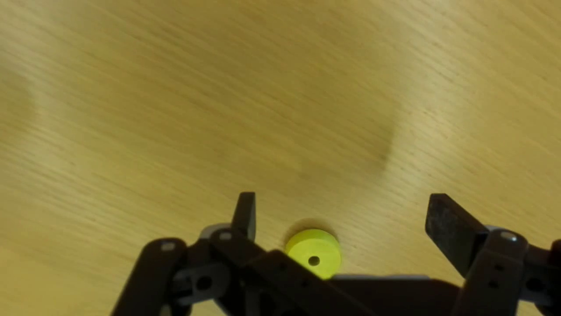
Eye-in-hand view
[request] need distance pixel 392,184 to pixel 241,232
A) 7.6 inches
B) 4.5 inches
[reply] B
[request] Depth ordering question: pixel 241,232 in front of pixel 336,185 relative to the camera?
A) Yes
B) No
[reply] A
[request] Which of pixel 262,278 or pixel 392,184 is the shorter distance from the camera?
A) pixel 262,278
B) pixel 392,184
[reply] A
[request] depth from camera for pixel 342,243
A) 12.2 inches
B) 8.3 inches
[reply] B
